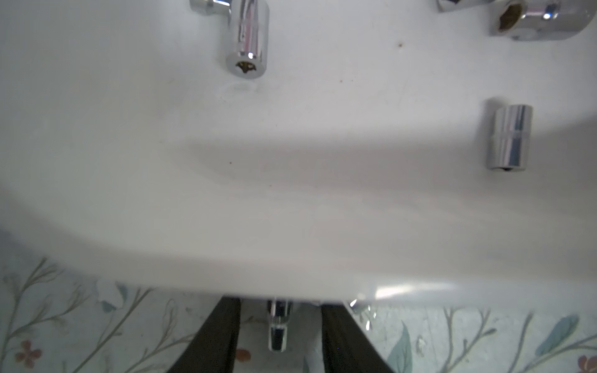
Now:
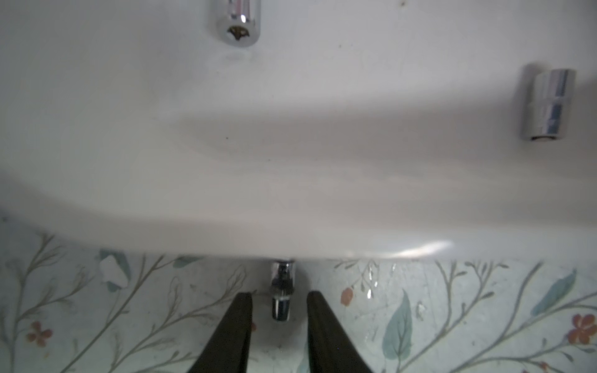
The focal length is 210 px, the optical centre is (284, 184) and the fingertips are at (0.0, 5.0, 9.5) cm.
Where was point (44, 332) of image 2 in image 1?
[33, 352]
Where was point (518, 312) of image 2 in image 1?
[522, 352]
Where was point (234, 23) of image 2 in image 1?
[243, 58]
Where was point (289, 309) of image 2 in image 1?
[285, 338]
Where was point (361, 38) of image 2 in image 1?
[361, 75]
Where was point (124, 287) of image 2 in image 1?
[119, 308]
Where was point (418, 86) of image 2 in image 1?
[414, 120]
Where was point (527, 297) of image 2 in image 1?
[530, 336]
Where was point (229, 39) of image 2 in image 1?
[237, 72]
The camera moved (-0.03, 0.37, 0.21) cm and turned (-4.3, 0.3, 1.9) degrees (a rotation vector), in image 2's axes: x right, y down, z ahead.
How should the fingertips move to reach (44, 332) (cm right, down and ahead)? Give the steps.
Match in image 1: (33, 352)
Lens distortion: small
With the camera's turn undone = (33, 352) rotated by (4.3, -0.3, -1.9) degrees = (50, 336)
Shift in x = 50 − 44 = 6 px, too small to triangulate
Estimated depth ≈ 10.0 cm
Right of the camera ≈ -11.6 cm
Down from the camera ≈ 6.7 cm
From the fingertips = (right, down, depth) − fingertips = (-11.6, 6.7, 10.0) − (0.0, 5.0, 9.5) = (-11.6, 1.7, 0.5) cm
Is that point where the fingertips would close? no
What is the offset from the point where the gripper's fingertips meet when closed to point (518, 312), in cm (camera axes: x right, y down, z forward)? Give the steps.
Match in image 1: (522, 352)
Lens distortion: small
With the camera's turn undone = (522, 352) rotated by (4.3, -0.3, -1.9) degrees = (512, 319)
Shift in y = 319 − 312 = 7 px, too small to triangulate
Estimated depth ≈ 9.5 cm
Right of the camera ≈ 10.6 cm
Down from the camera ≈ 5.4 cm
From the fingertips = (right, down, depth) − fingertips = (10.6, 5.4, 9.5) − (0.0, 5.0, 9.5) = (10.6, 0.4, 0.0) cm
Is that point where the fingertips would close? no
